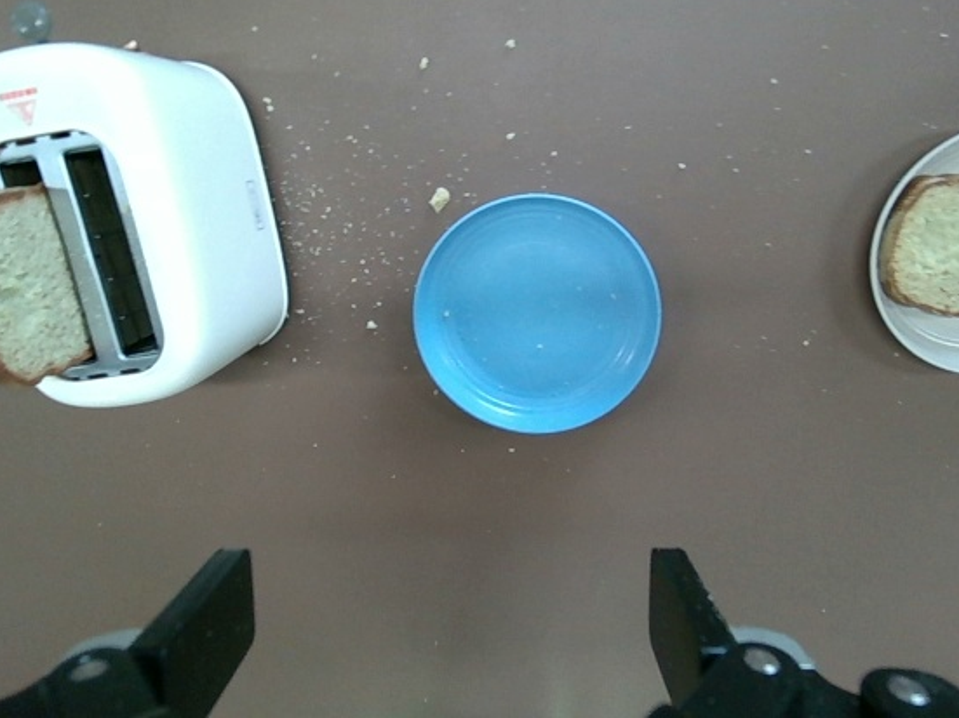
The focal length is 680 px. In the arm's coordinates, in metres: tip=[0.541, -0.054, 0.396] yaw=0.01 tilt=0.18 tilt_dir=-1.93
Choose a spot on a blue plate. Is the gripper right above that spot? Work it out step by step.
Blue plate: pixel (535, 299)
Spot straight below the gripper: (515, 258)
Error right in the image: about 0.015 m
Error up in the image: about -0.034 m
Image right, in the arm's axes = (cos(yaw), sin(yaw)) = (cos(0.01), sin(0.01)) = (1.000, 0.010)
Image up, in the arm's axes = (-sin(yaw), cos(yaw)) = (-0.010, 1.000)
Move = error right * image right + error up * image up = 0.015 * (1.000, 0.010) + (-0.034) * (-0.010, 1.000) = (0.015, -0.034) m
New position = tip + move = (0.541, -0.054) + (0.015, -0.034) = (0.556, -0.088) m
Length of the move = sqrt(0.015^2 + (-0.034)^2) = 0.037 m
Lined up (within 0.02 m)? 0.037 >= 0.02, so no
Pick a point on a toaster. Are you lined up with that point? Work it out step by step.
Toaster: pixel (136, 139)
Spot straight below the gripper: (515, 258)
Error right in the image: about -0.213 m
Error up in the image: about 0.101 m
Image right, in the arm's axes = (cos(yaw), sin(yaw)) = (cos(0.01), sin(0.01)) = (1.000, 0.010)
Image up, in the arm's axes = (-sin(yaw), cos(yaw)) = (-0.010, 1.000)
Move = error right * image right + error up * image up = -0.213 * (1.000, 0.010) + 0.101 * (-0.010, 1.000) = (-0.214, 0.099) m
New position = tip + move = (0.541, -0.054) + (-0.214, 0.099) = (0.327, 0.045) m
Length of the move = sqrt((-0.214)^2 + 0.099^2) = 0.236 m
Lined up (within 0.02 m)? 0.236 >= 0.02, so no
